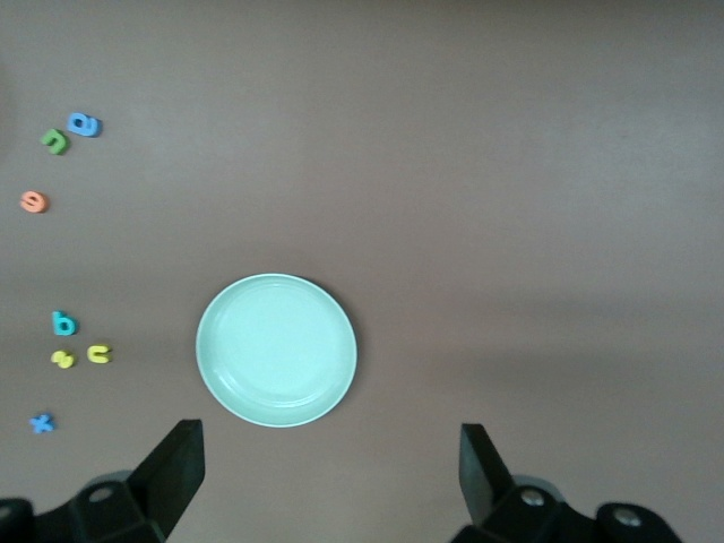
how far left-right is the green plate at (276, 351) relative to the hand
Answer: 3.9 inches left
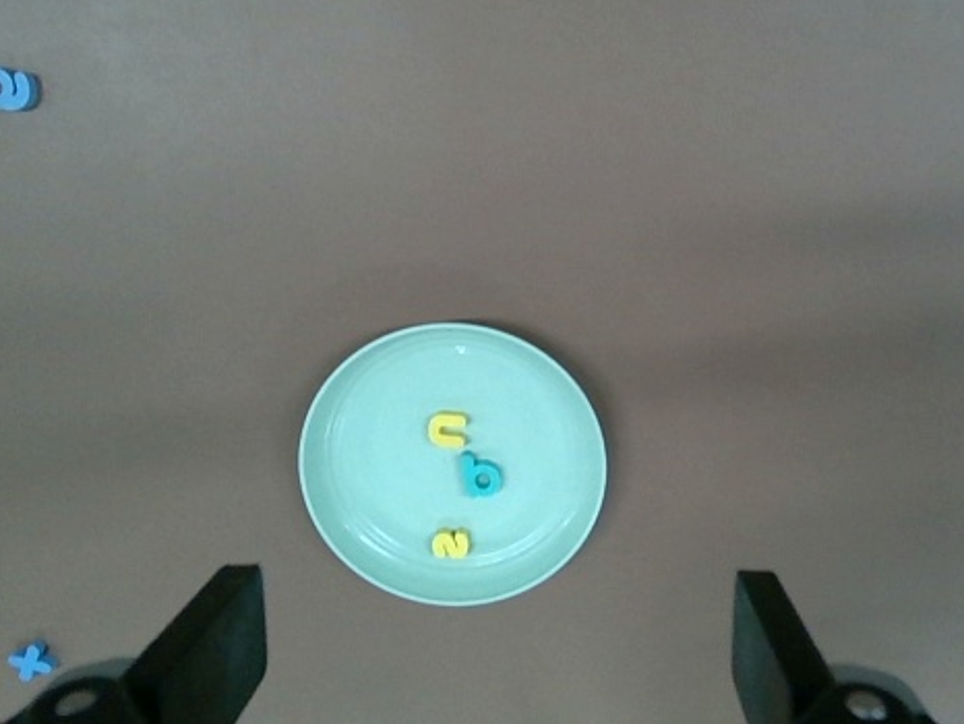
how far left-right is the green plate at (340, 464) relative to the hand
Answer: 5.2 inches left
